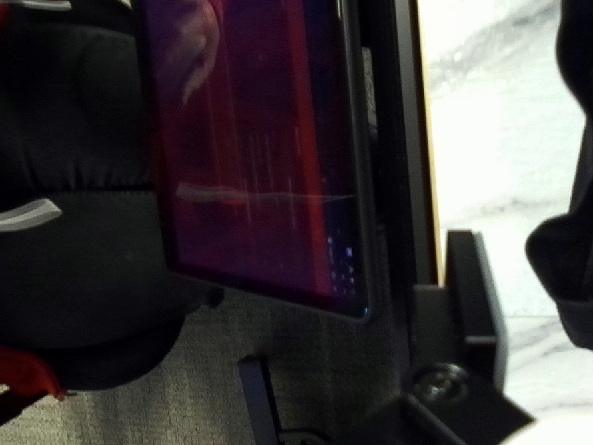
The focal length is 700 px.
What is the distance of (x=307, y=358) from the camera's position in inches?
54.82

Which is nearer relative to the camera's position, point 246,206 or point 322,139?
point 322,139

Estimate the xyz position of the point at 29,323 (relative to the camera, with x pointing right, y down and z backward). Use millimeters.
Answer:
(-312, 120, -870)

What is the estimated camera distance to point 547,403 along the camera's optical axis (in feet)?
0.935

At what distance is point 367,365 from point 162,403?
0.510 meters

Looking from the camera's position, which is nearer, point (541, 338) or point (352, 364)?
point (541, 338)

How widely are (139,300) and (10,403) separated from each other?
25.5 cm

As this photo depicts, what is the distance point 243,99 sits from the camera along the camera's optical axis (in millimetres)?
366

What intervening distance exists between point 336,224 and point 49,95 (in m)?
0.604

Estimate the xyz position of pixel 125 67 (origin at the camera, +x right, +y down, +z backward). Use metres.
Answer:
(-0.184, -0.169, -0.804)

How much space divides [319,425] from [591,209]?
1227 mm

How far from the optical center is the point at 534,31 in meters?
0.266

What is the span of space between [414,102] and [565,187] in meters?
0.072

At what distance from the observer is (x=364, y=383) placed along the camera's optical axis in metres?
1.345

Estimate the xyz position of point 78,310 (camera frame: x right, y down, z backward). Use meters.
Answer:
(-0.251, 0.104, -0.854)

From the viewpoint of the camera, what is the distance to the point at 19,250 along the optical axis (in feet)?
2.817

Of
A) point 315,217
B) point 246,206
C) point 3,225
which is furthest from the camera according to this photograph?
point 3,225

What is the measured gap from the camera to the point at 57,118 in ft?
2.719

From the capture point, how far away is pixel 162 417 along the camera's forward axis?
1587mm

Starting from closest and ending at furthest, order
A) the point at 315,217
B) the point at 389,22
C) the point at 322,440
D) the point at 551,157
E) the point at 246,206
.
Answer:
the point at 551,157
the point at 389,22
the point at 315,217
the point at 246,206
the point at 322,440

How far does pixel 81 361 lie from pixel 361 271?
693mm

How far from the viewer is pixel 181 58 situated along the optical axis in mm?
420

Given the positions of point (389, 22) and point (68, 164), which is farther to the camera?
point (68, 164)
